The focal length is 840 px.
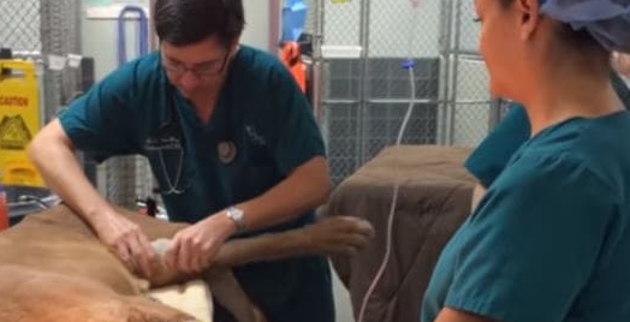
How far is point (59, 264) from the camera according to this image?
57.2 inches

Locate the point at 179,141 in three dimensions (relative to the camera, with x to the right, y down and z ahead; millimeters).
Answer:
(-283, -42, 1755)

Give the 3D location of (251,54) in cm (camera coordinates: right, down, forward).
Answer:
(-13, -22, 176)

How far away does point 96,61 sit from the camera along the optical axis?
5.62 meters

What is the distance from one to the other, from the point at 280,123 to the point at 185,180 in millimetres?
243

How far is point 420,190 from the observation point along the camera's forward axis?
10.4ft

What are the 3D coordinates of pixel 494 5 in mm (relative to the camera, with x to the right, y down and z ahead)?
(202, -175, 974)

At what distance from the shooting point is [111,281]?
4.87ft

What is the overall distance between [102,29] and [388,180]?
306 centimetres

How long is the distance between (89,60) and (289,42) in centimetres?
128

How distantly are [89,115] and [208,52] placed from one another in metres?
0.40

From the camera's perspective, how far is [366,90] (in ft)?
17.7

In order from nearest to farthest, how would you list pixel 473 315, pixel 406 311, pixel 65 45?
pixel 473 315 < pixel 406 311 < pixel 65 45

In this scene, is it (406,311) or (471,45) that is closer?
(406,311)

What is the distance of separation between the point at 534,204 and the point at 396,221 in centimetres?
234

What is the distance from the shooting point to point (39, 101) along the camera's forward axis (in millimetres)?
3699

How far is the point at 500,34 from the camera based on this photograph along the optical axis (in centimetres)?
95

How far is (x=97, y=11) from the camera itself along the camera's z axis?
5.57m

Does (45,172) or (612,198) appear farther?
(45,172)

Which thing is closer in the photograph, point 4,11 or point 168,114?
point 168,114

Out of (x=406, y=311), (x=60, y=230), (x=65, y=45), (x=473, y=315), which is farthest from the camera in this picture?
(x=65, y=45)

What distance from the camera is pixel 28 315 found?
3.83ft

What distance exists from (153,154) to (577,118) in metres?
1.07
